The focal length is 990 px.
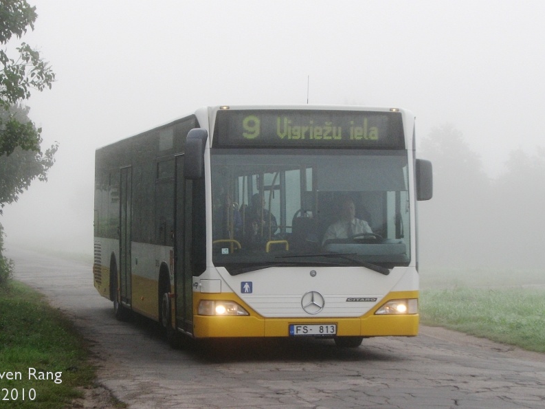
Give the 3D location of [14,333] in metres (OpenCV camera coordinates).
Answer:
(-3.49, 1.75, 13.37)

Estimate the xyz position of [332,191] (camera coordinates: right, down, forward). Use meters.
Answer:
(0.69, -0.15, 11.41)

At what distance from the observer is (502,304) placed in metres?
22.6

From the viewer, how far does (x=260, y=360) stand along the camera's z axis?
1169 centimetres

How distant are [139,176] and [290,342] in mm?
3421

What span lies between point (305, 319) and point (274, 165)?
1.80 meters

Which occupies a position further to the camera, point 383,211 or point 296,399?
point 383,211

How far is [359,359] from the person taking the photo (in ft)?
39.2

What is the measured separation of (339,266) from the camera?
11330mm

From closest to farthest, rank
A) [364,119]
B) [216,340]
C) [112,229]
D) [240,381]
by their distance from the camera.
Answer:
[240,381]
[364,119]
[216,340]
[112,229]

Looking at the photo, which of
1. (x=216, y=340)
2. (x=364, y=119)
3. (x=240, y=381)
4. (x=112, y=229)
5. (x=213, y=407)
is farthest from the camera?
(x=112, y=229)

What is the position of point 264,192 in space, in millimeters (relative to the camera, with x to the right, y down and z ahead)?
(-93, -140, 11211)

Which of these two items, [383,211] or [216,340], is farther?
[216,340]

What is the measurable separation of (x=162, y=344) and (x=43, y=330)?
1742 millimetres

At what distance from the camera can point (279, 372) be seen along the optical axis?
34.7 feet

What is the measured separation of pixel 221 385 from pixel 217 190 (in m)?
2.53

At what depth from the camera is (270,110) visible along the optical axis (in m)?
11.5

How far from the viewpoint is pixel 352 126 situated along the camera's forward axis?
457 inches

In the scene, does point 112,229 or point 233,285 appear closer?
point 233,285

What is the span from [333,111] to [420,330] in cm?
652

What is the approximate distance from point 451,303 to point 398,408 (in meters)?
15.0

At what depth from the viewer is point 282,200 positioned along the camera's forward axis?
445 inches

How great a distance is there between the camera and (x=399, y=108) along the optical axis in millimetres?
11776
